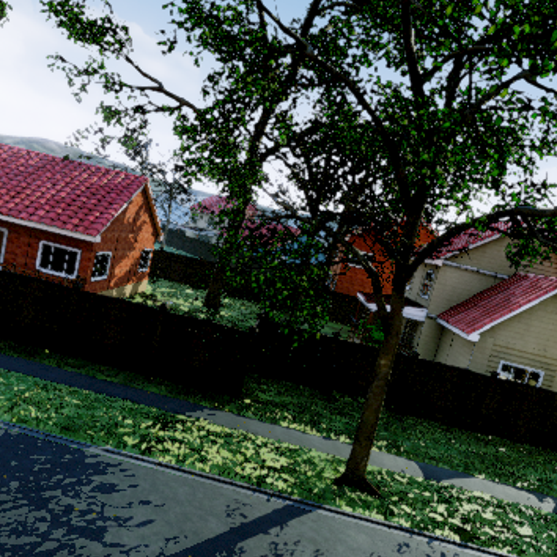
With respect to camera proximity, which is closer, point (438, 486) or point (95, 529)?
point (95, 529)

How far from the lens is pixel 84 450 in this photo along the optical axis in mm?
11565

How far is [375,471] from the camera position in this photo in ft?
46.6

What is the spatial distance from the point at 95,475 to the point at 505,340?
19.1m

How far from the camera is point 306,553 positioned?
32.1ft

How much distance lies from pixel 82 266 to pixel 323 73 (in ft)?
52.0

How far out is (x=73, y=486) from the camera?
9.99 meters

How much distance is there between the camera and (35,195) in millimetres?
24065

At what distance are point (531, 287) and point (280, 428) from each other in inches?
609

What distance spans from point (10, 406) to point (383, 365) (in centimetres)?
970

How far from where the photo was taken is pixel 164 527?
9.44 meters

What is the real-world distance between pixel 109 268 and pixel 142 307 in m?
10.1

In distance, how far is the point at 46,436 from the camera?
1177 cm

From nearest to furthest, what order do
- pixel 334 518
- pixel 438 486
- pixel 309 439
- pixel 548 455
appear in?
pixel 334 518, pixel 438 486, pixel 309 439, pixel 548 455

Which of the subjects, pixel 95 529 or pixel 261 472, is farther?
pixel 261 472

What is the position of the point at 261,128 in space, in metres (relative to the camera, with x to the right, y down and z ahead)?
(-1.09, -9.12, 31.18)

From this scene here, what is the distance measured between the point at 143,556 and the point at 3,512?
2.68 m

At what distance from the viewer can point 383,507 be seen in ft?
40.6

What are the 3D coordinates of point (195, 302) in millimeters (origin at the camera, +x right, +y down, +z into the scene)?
(-5565, 1691, 33220)

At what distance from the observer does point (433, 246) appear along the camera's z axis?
37.7 ft

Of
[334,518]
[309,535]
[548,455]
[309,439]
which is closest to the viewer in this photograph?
[309,535]

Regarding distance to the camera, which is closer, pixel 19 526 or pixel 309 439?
pixel 19 526

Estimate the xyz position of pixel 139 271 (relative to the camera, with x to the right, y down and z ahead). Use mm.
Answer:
(-8701, -376, 30913)
